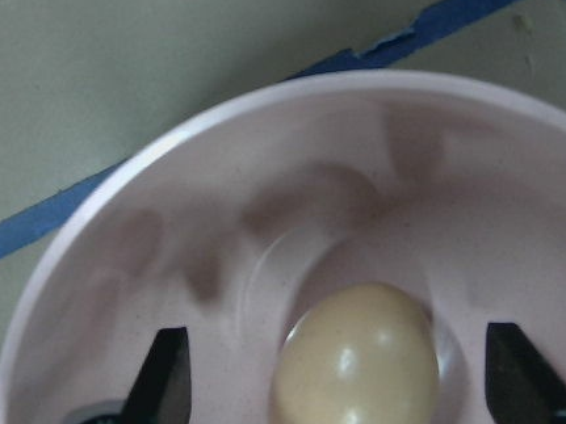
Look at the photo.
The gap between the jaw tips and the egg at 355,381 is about 1.0 cm.
